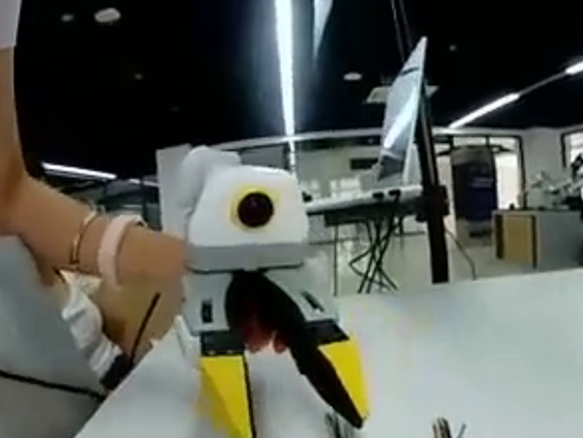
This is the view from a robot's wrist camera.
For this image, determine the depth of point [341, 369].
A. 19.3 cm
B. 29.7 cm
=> A
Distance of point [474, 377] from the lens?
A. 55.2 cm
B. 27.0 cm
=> B
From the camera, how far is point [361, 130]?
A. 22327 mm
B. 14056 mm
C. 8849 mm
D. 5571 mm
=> D
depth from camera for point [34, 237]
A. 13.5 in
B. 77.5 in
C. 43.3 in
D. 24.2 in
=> A
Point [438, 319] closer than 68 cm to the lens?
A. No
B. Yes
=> B
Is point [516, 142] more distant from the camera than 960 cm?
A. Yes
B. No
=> B
